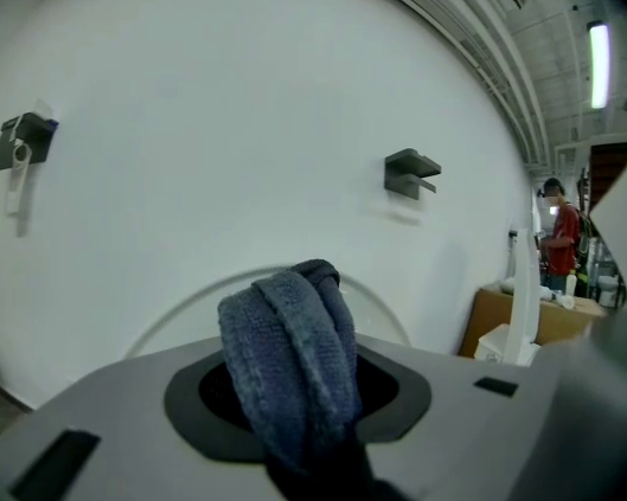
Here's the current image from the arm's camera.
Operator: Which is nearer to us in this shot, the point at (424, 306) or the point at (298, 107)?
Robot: point at (298, 107)
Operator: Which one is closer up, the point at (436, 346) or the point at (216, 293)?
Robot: point at (216, 293)
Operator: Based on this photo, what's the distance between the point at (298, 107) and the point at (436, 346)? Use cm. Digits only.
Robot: 110.4
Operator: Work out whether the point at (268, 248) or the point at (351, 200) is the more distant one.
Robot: point at (351, 200)
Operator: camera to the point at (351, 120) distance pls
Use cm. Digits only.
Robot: 43.7
